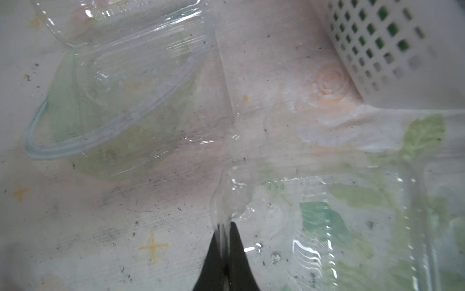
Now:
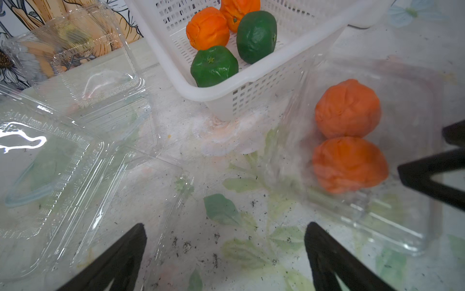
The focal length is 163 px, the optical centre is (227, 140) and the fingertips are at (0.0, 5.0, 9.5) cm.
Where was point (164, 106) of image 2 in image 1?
[234, 40]
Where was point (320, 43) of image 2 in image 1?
out of view
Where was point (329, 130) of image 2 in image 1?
out of view
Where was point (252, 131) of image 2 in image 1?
[385, 115]
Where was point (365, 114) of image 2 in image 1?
out of view
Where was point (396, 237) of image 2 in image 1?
out of view
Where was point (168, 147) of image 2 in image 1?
[245, 116]
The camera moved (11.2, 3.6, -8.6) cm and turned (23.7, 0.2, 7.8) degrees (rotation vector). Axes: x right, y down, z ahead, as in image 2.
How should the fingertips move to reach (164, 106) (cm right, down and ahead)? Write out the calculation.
Same point in image 1: (234, 40)
Lens distortion: small
Corrected for the turn = (234, 40) rotated by (-23.7, -0.2, -7.8) degrees = (225, 117)
Parallax in x = 225 − 164 = 61 px
Pixels from centre = 225 − 227 = -2 px
Depth = (focal length × move right − pixels from centre × move ahead) ÷ parallax = (163 × 11.2 − (-2) × (-8.6)) ÷ 61 = (1825.6 − 17.2) ÷ 61 = 1808.4 ÷ 61 = 29.6 cm
Right of the camera ≈ -11.4 cm
Down from the camera ≈ -5.9 cm
From the fingertips = (right, down, depth) − fingertips = (-11.4, -5.9, 29.6) − (0.0, 5.0, 9.5) = (-11.4, -10.9, 20.1) cm
Would the fingertips close on that exact spot? no
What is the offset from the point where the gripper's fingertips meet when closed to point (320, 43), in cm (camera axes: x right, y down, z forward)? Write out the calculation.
Same point in image 1: out of view, so can't triangulate
Depth ≈ 18.4 cm
Right of the camera ≈ 10.5 cm
Down from the camera ≈ -10.3 cm
From the fingertips = (right, down, depth) − fingertips = (10.5, -10.3, 18.4) − (0.0, 5.0, 9.5) = (10.5, -15.3, 8.9) cm
Would the fingertips close on that exact spot? no
